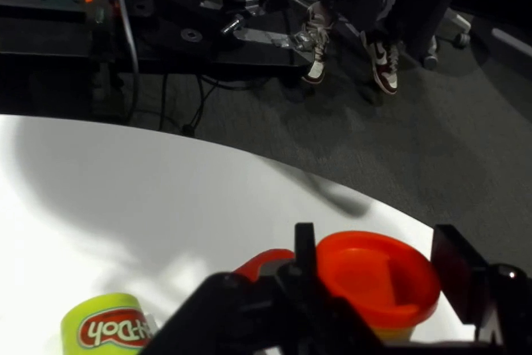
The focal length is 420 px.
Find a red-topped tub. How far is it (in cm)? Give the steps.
Pixel: (374, 278)
Endpoints: (333, 234), (426, 319)
Size in pixels = sqrt((426 - 333)**2 + (319 - 234)**2) = 126 px
Actual size ~ 4.9 cm
Depth = focal length * actual size / size in pixels = 420 * 4.9 / 126 = 16.3 cm
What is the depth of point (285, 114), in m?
1.509
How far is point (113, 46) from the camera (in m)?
0.350
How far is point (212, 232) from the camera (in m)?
0.280
